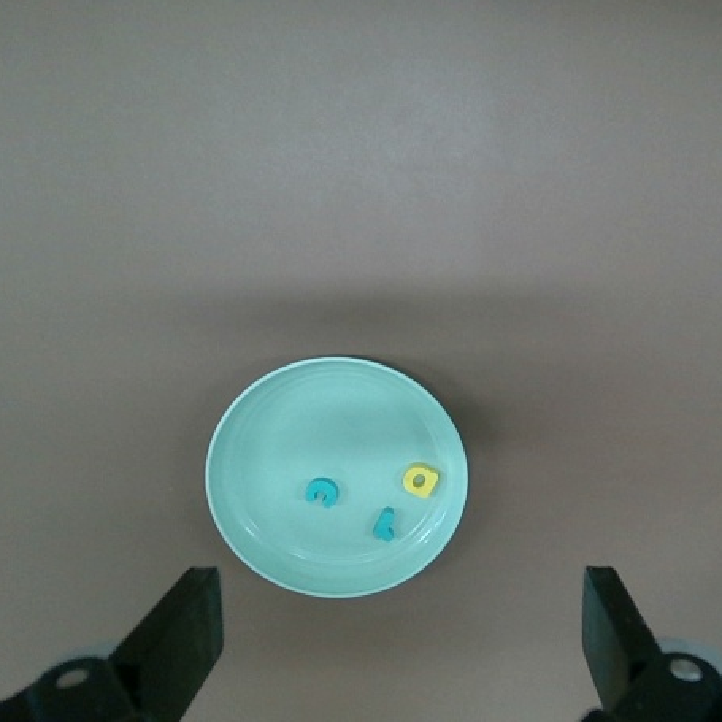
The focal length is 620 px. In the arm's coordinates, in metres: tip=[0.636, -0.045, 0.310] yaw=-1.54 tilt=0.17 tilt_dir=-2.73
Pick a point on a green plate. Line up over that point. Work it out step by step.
Green plate: pixel (348, 421)
Spot straight below the gripper: (402, 329)
Gap right in the picture ≈ -0.045 m
Gap up in the picture ≈ -0.072 m
Picture right, in the arm's axes = (cos(yaw), sin(yaw)) = (cos(-1.54), sin(-1.54)) = (0.031, -1.000)
Picture up, in the arm's axes = (-sin(yaw), cos(yaw)) = (1.000, 0.031)
Move = gap right × picture right + gap up × picture up = -0.045 × (0.031, -1.000) + (-0.072) × (1.000, 0.031) = (-0.073, 0.043) m
Target = tip + move = (0.636, -0.045) + (-0.073, 0.043) = (0.563, -0.002) m
Length of the move = √((-0.073)² + 0.043²) = 0.085 m
Already lined up (within 0.02 m)? 0.085 ≥ 0.02, so no
